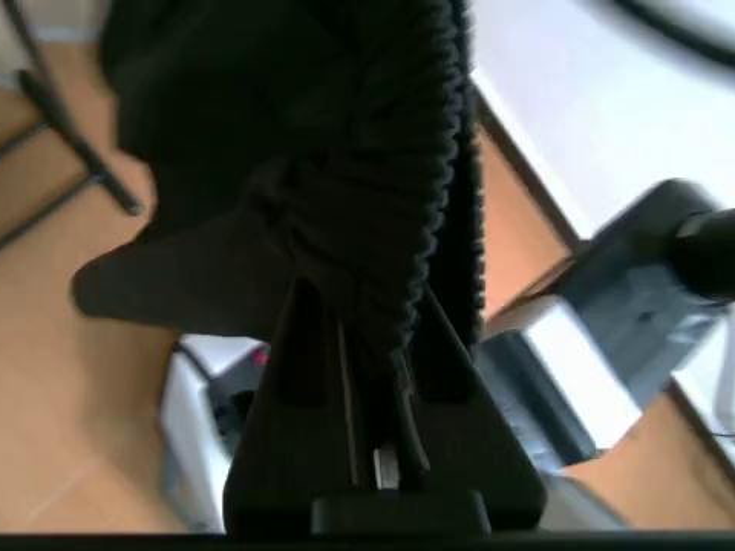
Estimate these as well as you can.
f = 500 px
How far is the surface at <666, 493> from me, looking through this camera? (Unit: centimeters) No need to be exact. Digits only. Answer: 169
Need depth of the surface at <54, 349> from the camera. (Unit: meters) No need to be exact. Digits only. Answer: 1.06
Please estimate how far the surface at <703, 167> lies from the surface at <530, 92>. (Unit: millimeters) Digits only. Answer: 436
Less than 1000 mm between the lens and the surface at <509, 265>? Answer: No
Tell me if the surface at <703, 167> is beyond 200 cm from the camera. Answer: No
